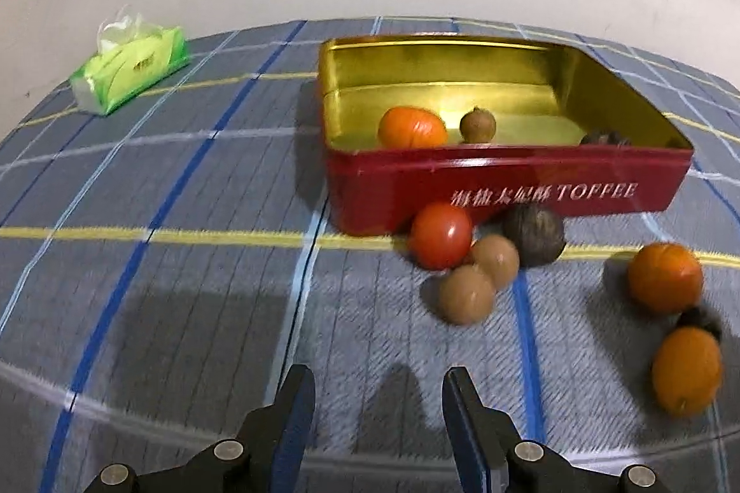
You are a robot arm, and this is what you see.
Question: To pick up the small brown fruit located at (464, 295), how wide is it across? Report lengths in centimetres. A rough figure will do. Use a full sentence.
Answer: The small brown fruit located at (464, 295) has a width of 2 centimeters.

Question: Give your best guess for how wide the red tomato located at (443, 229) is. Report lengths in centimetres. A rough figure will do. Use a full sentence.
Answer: To fit around the red tomato located at (443, 229), the fingers should spread 3 centimeters.

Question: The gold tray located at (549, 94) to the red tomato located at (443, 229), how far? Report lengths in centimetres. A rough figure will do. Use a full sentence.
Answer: Measured in 3D, the distance from the gold tray located at (549, 94) to the red tomato located at (443, 229) is 24 centimeters.

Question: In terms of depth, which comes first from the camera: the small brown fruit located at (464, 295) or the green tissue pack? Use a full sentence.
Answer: From the camera's viewpoint, the closer of the small brown fruit located at (464, 295) and the green tissue pack is the small brown fruit.

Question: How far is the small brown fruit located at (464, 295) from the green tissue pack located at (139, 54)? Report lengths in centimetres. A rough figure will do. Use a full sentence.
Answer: The small brown fruit located at (464, 295) and the green tissue pack located at (139, 54) are 43 centimeters apart.

